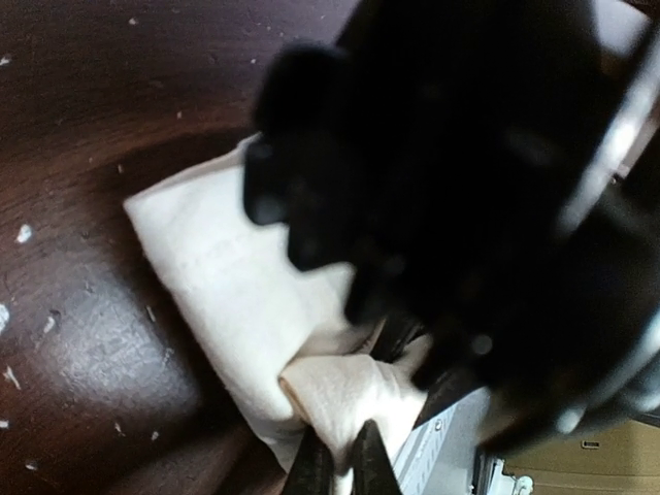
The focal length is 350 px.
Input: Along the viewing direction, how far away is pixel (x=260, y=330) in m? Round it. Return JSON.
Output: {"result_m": 0.09}
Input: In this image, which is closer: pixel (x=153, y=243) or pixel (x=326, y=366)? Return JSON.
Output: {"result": "pixel (x=153, y=243)"}
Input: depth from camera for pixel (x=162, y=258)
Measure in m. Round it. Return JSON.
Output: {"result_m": 0.07}
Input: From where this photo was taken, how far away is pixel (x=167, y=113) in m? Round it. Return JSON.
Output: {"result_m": 0.07}
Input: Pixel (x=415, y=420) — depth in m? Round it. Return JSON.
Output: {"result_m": 0.10}
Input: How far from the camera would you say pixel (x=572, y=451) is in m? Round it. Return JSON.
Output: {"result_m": 1.94}
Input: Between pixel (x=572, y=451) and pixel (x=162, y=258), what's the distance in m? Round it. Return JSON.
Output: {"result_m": 2.98}
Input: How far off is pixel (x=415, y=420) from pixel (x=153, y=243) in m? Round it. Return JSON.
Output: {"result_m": 0.09}
